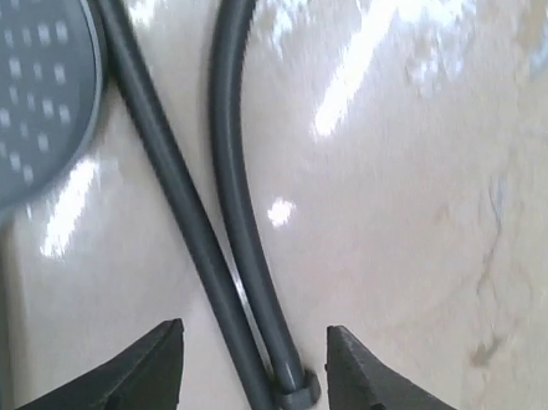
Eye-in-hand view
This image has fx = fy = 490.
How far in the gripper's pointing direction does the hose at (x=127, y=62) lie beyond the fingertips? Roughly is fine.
Something like 0.09 m.
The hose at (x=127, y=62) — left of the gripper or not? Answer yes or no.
yes
